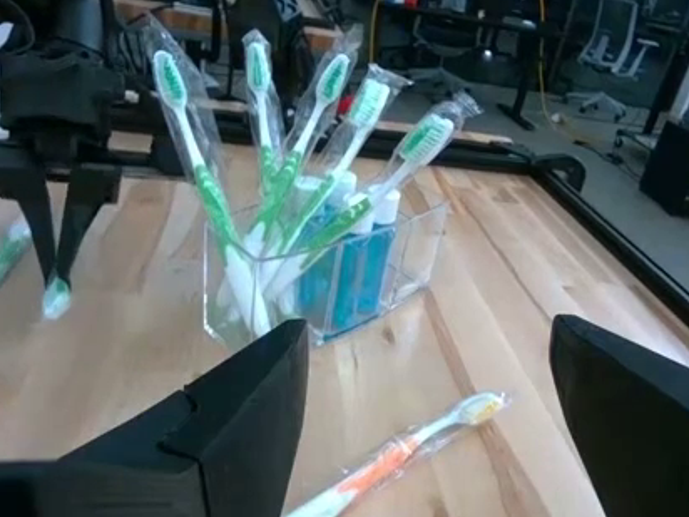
Prompt: What advance is still needed to bring the fingertips level with the green toothbrush at (251,293)? In centimetres, please.
Response: 17.1

Prompt: What advance is still needed to bring the fingertips level with the holder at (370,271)? In centimetres, please.
Response: 24.4

Prompt: If you want to line up with the holder, is it a left or a right move?
Response: left

Prompt: How far must I translate sideways so my jaws align with the green toothbrush at (251,293)? In centimetres, please.
Response: left by 8.4

